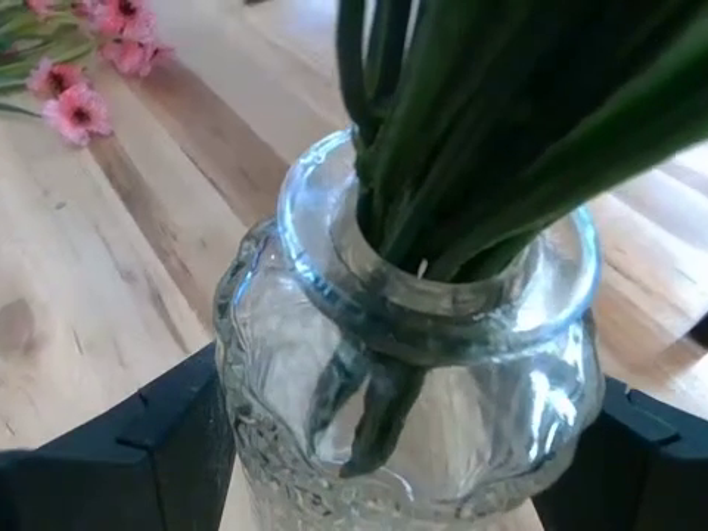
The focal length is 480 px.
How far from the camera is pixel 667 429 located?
0.07m

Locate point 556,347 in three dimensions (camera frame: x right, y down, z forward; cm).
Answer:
(2.7, 1.1, 6.5)

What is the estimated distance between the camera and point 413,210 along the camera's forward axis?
0.06 meters

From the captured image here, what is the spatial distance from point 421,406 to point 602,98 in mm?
40

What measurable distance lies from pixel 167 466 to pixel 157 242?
0.19 metres

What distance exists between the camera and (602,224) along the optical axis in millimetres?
261

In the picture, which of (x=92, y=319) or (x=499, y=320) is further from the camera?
(x=92, y=319)

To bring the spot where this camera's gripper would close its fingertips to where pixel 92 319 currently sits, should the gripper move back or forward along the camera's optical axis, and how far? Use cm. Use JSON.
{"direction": "forward", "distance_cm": 9.0}

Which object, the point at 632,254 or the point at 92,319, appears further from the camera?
the point at 632,254

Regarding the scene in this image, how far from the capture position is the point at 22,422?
0.556 ft

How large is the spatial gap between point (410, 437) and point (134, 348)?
0.536 feet

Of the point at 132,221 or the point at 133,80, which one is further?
the point at 133,80

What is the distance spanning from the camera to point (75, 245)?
0.22 meters

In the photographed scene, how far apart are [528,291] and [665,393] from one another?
0.18 metres

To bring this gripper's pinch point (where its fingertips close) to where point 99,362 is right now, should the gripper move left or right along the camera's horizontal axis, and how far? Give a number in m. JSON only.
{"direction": "left", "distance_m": 0.107}

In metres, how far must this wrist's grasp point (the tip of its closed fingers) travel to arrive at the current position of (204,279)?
0.13

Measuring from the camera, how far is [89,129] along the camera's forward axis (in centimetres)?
27.4

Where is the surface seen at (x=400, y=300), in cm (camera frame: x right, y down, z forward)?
(0.6, 0.4, 6.1)

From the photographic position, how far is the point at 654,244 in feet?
0.84

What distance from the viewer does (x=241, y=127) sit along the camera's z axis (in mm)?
292

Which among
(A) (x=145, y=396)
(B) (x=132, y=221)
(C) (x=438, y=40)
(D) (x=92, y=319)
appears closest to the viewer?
(C) (x=438, y=40)

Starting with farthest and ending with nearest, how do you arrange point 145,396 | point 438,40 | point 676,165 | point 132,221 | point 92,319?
1. point 676,165
2. point 132,221
3. point 92,319
4. point 145,396
5. point 438,40

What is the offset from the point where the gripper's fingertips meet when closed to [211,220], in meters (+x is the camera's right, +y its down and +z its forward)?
(-0.076, -0.042, 0.132)

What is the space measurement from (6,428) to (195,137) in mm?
182

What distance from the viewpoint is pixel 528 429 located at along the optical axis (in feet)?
0.21

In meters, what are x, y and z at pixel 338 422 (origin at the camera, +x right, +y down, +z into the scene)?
(-0.002, 0.021, 0.063)
